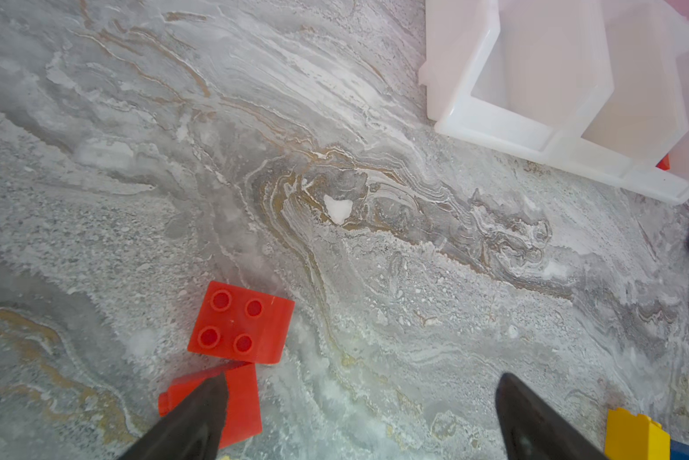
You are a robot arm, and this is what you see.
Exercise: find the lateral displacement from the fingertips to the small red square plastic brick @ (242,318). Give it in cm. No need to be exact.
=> 6 centimetres left.
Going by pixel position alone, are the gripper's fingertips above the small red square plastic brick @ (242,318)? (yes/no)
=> No.
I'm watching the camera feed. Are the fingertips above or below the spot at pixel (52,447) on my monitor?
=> Above.
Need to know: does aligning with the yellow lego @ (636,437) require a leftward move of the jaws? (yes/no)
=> No.
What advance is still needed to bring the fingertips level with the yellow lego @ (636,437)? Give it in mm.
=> Roughly 87 millimetres.
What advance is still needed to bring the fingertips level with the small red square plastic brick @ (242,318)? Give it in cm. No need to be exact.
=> Roughly 6 centimetres.
